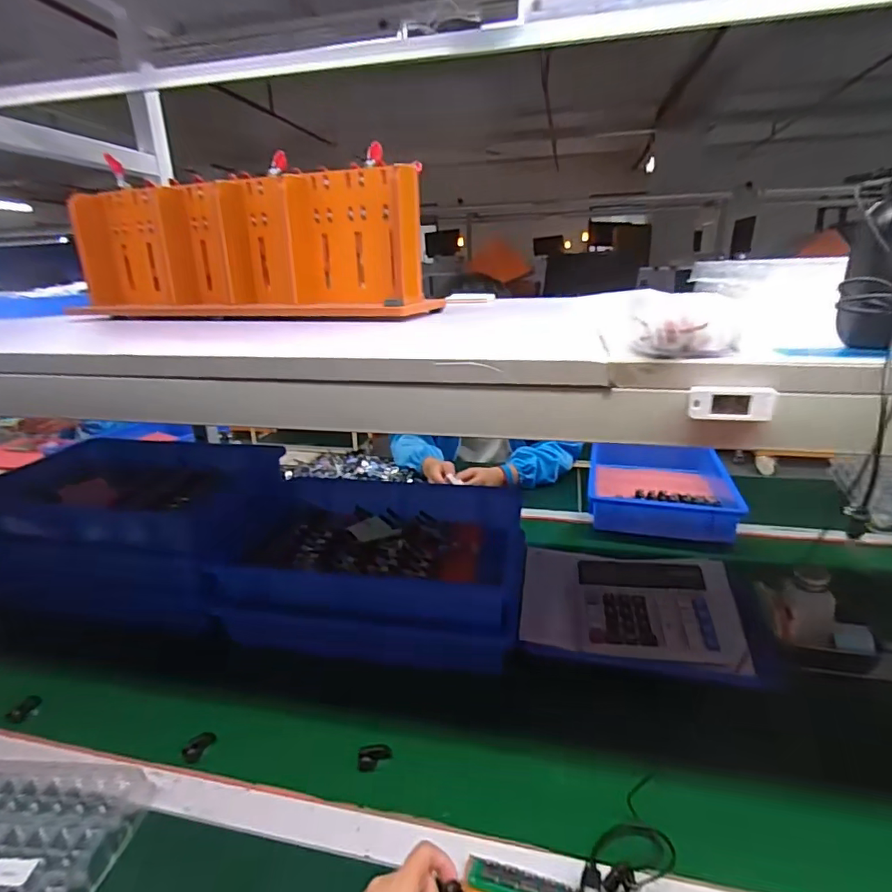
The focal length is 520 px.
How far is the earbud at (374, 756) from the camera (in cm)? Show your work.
Endpoints: (357, 757), (392, 757)
Physical size: about 4.0 cm
Apparent size = 392 - 357 = 35 px
Distance = focal length * physical size / apparent size = 520 * 4.0 / 35 = 59.4 cm
